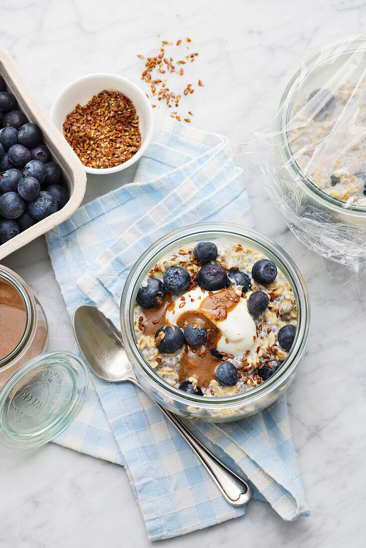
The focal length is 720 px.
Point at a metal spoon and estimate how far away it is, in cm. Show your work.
Position in the image: (120, 370)
Edge pixels: (74, 314), (247, 502)
Size in the image = √((247 − 74)² + (502 − 314)²) = 255 px
True size ≈ 16.6 cm
Depth = focal length × true size / size in the image = 720 × 16.6 / 255 = 46.9 cm
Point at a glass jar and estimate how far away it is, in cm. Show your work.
Position in the image: (220, 403)
Edge pixels: (212, 222), (216, 421)
Size in the image = √((216 − 212)² + (421 − 222)²) = 199 px
True size ≈ 11.8 cm
Depth = focal length × true size / size in the image = 720 × 11.8 / 199 = 42.7 cm
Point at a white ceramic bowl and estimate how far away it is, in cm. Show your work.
Position in the image: (93, 88)
Edge pixels: (65, 87), (151, 133)
Size in the image = √((151 − 65)² + (133 − 87)²) = 98 px
True size ≈ 6.7 cm
Depth = focal length × true size / size in the image = 720 × 6.7 / 98 = 49.2 cm
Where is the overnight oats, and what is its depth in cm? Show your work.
Position in the image: (214, 318)
Edge pixels: (133, 319), (296, 318)
Size in the image = √((296 − 133)² + (319 − 318)²) = 163 px
True size ≈ 9.5 cm
Depth = focal length × true size / size in the image = 720 × 9.5 / 163 = 42.0 cm
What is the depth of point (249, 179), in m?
0.49
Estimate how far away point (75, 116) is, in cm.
49.7
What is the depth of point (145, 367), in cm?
41.5
